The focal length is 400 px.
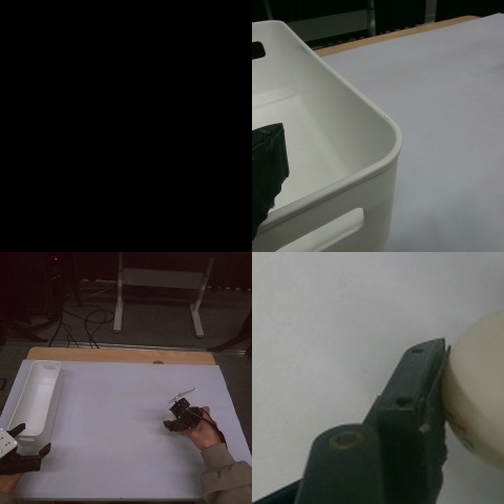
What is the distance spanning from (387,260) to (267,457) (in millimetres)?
80

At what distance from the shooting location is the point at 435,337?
5.60 inches

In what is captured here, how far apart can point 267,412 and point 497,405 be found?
0.103 m

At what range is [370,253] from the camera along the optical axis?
0.499 feet

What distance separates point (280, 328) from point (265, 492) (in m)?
0.056

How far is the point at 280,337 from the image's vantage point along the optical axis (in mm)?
155

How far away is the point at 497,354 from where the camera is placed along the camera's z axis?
69 millimetres

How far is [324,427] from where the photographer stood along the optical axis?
0.148m

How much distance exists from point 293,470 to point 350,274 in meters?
0.071

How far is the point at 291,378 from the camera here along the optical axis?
153 mm

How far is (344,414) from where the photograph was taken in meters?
0.147

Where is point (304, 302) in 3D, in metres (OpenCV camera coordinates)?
(-0.026, -0.028, 0.155)

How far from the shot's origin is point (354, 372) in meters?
0.148

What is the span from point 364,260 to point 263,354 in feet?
0.161

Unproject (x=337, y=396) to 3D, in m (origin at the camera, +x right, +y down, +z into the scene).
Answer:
(-0.013, 0.006, 0.148)

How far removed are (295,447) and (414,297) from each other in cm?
6.6

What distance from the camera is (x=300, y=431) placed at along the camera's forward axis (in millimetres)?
150

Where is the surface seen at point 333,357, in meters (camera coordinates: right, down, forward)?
(-0.015, -0.007, 0.150)
